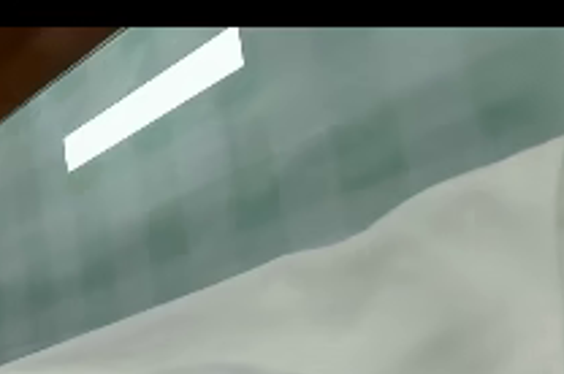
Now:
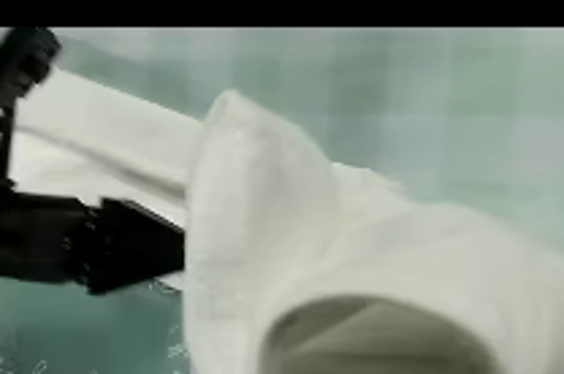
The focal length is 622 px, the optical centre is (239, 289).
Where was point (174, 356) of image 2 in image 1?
out of view
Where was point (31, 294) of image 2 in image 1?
out of view
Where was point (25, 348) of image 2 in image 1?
out of view
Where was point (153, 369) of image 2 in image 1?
out of view
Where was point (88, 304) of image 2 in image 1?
out of view
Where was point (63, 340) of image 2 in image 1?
out of view
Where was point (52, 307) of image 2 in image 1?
out of view
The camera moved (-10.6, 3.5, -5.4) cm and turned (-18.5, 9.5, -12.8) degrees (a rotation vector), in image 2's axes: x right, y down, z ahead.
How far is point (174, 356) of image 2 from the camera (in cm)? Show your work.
In image 1: out of view, so can't triangulate
Depth ≈ 51.3 cm
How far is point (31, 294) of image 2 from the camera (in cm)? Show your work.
In image 1: out of view, so can't triangulate
Depth ≈ 59.2 cm
